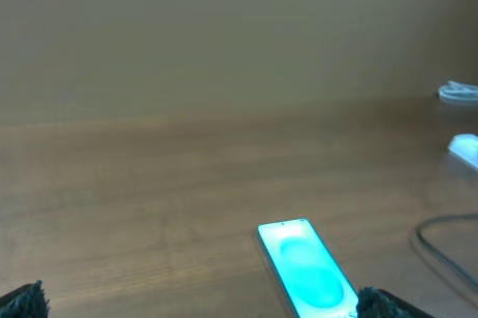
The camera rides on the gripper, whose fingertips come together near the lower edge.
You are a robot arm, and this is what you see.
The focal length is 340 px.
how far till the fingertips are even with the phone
around 18.3 centimeters

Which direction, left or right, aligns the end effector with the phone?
right

